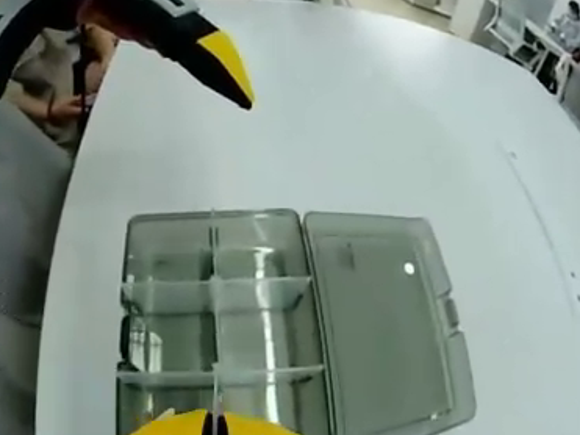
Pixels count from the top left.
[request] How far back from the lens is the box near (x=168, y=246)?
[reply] About 22.7 cm from the camera.
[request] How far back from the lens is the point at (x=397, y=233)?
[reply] Around 25.6 cm.
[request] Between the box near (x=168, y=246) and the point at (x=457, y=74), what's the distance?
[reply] Somewhere around 63.1 cm.
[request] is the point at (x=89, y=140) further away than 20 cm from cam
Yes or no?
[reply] yes
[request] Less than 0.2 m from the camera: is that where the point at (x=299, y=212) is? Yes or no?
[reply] no
